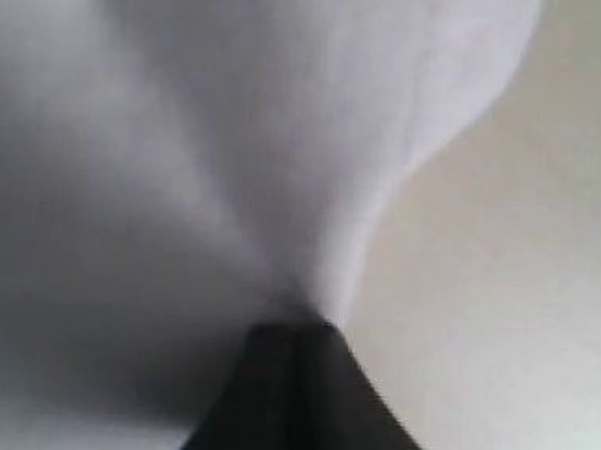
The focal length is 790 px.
i need the depth for the shirt at (325, 56)
(Unit: mm) A rough figure will do.
=> around 117 mm
Let me know the depth of pixel (61, 318). (Unit: mm) A rough figure will do.
=> around 115 mm
What depth does the camera see pixel (600, 134) at in mm? A rough figure will do.
=> around 133 mm
The cloth at (101, 104) — depth in mm? A rough figure will do.
=> around 110 mm
How far off is pixel (485, 326) from whoever took this picture in mm? A rough figure will do.
=> around 138 mm
For the log: distance between the shirt at (325, 56) and the cloth at (101, 104) in mm? A rough figure will do.
=> around 34 mm
Estimate how far from the lens pixel (206, 128) is. (Unit: mm) A rough figure will do.
=> around 116 mm
depth from camera for pixel (251, 265)
(Unit: mm) A rough figure will do.
=> around 122 mm
